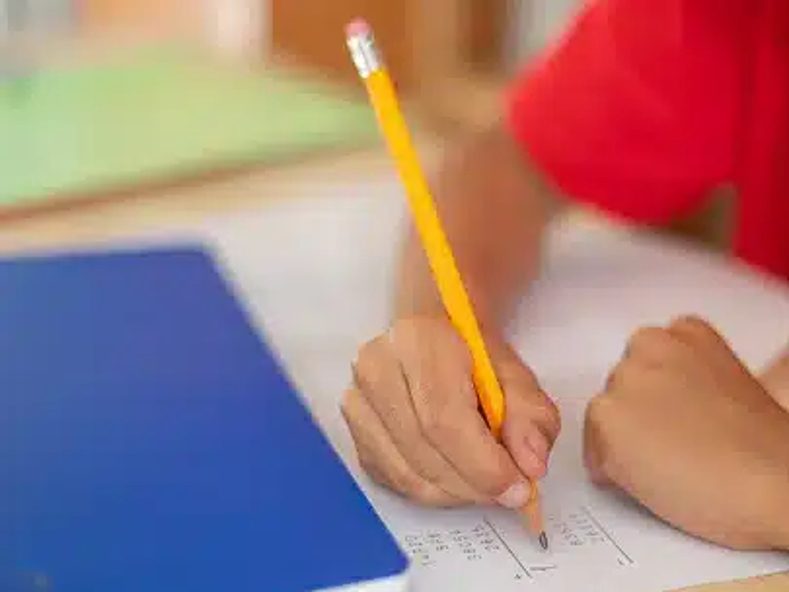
**Question:** I'm wondering how far the pencil @ column 433, row 242 is from point column 402, row 351. Roughly is fine.
**Answer:** 4 centimeters.

**Question:** Work out how far point column 376, row 483 is from the camera's viewpoint. Roughly is fine.
**Answer:** 62 centimeters.

**Question:** Report the depth value at point column 191, row 544. Roughly is fine.
**Answer:** 56 centimeters.

**Question:** Taking depth into account, what's the distance between point column 376, row 483 and point column 191, row 544? Roughly is fine.
**Answer:** 8 centimeters.

**Question:** How far is the pencil @ column 433, row 242 from where the picture was taken? Roughly is fine.
**Answer:** 61 centimeters.

**Question:** What depth does the camera see point column 402, row 351 at? Roughly is fine.
**Answer:** 63 centimeters.

**Question:** Determine whether point column 106, row 552 is located at a distance greater than 100 centimeters from the camera. Reply YES or NO.
**Answer:** NO.

